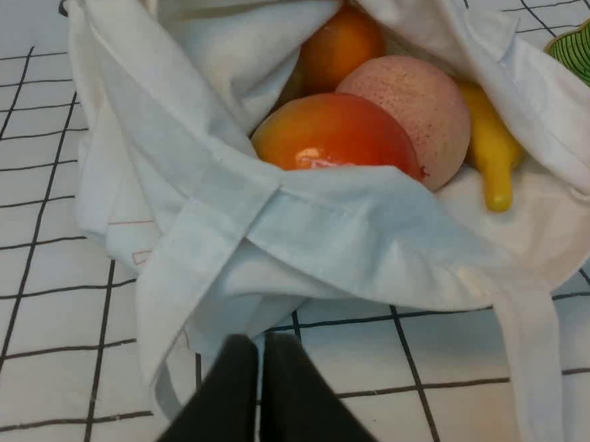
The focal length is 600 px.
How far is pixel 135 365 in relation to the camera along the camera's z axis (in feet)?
0.88

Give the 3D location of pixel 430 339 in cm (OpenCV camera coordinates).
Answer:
(6.0, 5.3, 27.6)

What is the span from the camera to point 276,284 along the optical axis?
0.22 meters

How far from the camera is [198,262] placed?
209mm

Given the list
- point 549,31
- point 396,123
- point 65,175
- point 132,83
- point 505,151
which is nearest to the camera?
point 132,83

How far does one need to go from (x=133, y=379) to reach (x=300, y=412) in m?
0.20

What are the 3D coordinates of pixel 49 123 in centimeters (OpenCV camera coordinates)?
(-17.3, -6.9, 41.6)

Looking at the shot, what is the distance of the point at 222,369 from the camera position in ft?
0.32

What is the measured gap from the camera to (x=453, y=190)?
1.037 feet

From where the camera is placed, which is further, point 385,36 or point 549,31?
point 549,31

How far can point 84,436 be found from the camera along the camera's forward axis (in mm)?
242

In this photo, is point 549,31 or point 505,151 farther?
point 549,31

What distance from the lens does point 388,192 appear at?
0.22 meters

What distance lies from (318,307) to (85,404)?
0.374 feet

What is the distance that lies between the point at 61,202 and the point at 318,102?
18.4cm

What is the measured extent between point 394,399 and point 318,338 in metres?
0.04

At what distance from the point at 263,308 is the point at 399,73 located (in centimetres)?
12.9

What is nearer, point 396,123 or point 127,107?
point 127,107

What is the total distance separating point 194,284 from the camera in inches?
8.13

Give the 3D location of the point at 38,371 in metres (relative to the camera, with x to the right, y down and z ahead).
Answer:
(-0.115, 0.068, 0.265)

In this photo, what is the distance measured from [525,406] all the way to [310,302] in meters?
0.10

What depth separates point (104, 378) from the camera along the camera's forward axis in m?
0.26

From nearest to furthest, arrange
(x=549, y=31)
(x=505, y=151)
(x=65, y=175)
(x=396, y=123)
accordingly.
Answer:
(x=396, y=123)
(x=505, y=151)
(x=65, y=175)
(x=549, y=31)
